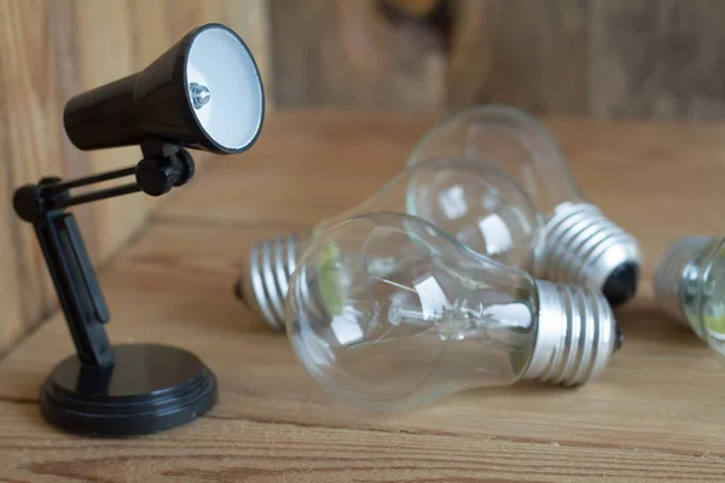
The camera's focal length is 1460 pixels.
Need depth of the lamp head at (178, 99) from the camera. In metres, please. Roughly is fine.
0.35 metres
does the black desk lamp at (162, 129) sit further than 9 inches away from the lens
Yes
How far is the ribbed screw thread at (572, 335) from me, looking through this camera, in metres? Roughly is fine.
0.39 metres
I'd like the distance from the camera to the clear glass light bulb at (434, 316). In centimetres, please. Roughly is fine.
40 centimetres
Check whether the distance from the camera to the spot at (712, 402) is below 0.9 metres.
Yes
